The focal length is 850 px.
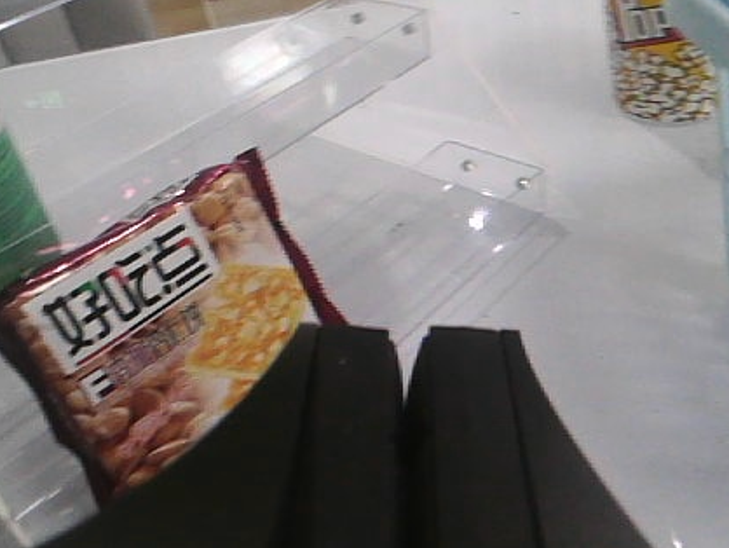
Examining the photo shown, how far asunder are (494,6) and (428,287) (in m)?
0.422

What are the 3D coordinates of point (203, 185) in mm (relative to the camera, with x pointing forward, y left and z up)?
(394, 74, 41)

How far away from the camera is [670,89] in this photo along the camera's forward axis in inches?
22.96

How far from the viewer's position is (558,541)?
76mm

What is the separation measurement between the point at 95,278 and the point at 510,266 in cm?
24.8

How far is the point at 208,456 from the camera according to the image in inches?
3.34

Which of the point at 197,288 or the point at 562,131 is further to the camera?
the point at 562,131

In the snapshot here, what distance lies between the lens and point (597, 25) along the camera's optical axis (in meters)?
0.749

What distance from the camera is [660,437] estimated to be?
397mm

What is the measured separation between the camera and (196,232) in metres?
0.390

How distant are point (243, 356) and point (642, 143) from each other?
1.100 ft

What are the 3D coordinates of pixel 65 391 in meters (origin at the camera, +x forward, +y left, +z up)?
(0.362, 0.121, -0.047)

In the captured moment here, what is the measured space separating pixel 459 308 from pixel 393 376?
0.388 meters

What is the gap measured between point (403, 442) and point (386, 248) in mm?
452

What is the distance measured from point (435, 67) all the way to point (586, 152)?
0.654 feet

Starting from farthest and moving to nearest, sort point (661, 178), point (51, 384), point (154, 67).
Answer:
point (154, 67) → point (661, 178) → point (51, 384)

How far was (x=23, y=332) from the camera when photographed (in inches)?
13.77

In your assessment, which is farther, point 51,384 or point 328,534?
point 51,384

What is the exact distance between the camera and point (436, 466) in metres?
0.086

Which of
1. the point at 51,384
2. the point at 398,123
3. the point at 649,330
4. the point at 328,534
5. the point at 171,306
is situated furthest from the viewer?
the point at 398,123

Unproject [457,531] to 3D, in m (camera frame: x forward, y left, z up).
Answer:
(0.078, -0.008, -0.023)

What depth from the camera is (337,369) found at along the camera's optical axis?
0.105 meters

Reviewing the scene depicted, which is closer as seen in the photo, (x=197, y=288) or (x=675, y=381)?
(x=197, y=288)
